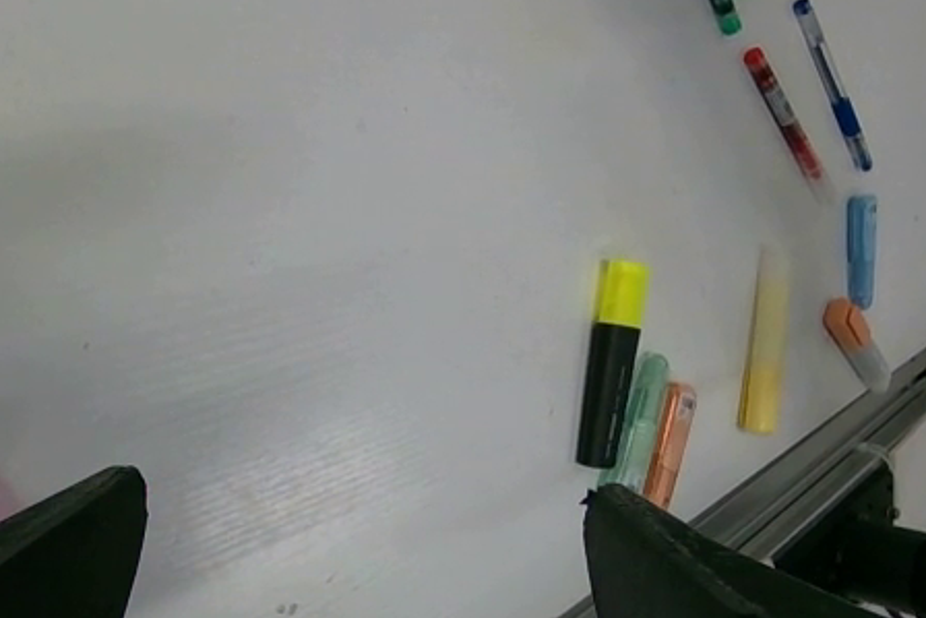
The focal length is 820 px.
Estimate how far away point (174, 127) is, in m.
0.26
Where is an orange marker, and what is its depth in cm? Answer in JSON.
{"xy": [844, 321], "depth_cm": 57.4}
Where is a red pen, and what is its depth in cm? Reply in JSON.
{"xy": [753, 58], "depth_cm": 47.3}
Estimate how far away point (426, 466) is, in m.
0.35
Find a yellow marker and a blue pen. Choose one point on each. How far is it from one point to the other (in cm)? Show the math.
Yellow marker: pixel (761, 385), depth ≈ 50.8 cm
Blue pen: pixel (862, 207), depth ≈ 57.9 cm
Offset in the image plane ≈ 16.7 cm
Depth offset = 57.9 − 50.8 = 7.1 cm
Straight-line distance = √(offset in the image plane² + depth offset²) = √(16.7² + 7.1²) = 18.1 cm
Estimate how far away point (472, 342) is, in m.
0.36
